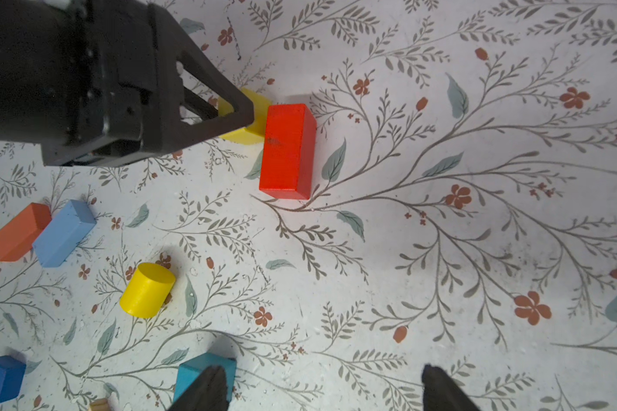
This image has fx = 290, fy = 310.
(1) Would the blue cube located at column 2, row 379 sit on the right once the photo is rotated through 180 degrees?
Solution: Yes
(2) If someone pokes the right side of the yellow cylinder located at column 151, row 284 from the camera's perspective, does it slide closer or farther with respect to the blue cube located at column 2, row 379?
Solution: Closer
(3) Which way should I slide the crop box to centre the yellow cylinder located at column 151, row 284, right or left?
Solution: Left
